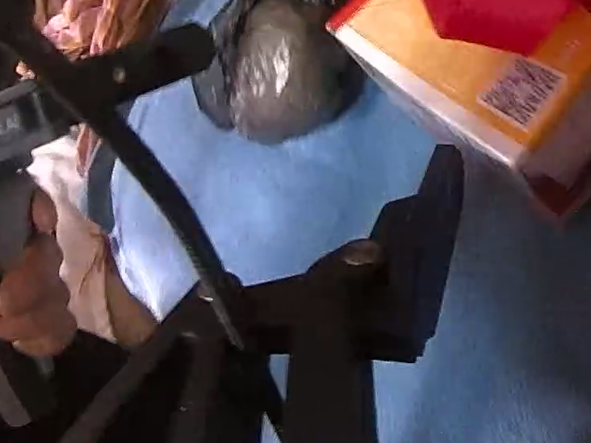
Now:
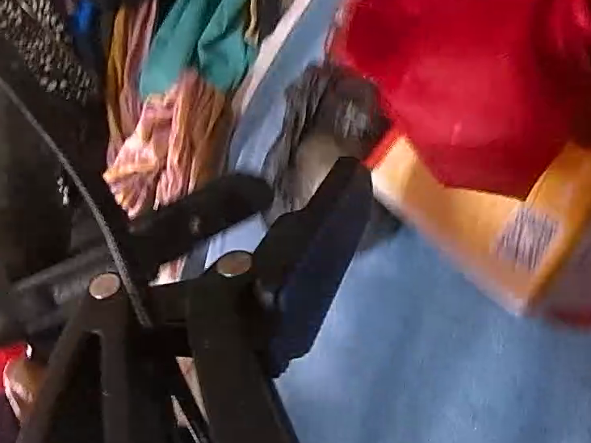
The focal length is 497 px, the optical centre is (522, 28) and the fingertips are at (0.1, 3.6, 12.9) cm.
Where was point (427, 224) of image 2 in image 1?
[406, 77]
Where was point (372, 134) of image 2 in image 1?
[335, 0]
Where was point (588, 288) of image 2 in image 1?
[572, 158]
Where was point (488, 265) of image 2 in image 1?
[477, 114]
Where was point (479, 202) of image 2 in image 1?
[470, 56]
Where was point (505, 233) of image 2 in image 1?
[498, 85]
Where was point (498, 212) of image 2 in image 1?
[491, 66]
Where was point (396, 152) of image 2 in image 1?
[377, 3]
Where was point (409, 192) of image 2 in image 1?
[389, 45]
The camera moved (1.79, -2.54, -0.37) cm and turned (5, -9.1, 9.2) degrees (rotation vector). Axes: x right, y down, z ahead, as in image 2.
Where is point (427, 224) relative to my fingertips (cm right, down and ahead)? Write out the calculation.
Same point in image 1: (406, 77)
Lens distortion: too large to triangulate
Depth by eye ~ 12.6 cm
Right of the camera ~ -2.6 cm
Down from the camera ~ 5.3 cm
Offset = (right, down, depth) - fingertips = (-2.6, 5.3, 12.6) - (0.1, 3.6, 12.9) = (-2.7, 1.7, -0.3) cm
Between the fingers? maybe
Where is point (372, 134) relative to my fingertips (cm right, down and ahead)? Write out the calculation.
Same point in image 1: (335, 0)
Lens distortion: too large to triangulate
Depth by eye ~ 19.1 cm
Right of the camera ~ -6.0 cm
Down from the camera ~ 4.3 cm
Offset = (right, down, depth) - fingertips = (-6.0, 4.3, 19.1) - (0.1, 3.6, 12.9) = (-6.1, 0.7, 6.2) cm
Between the fingers? no
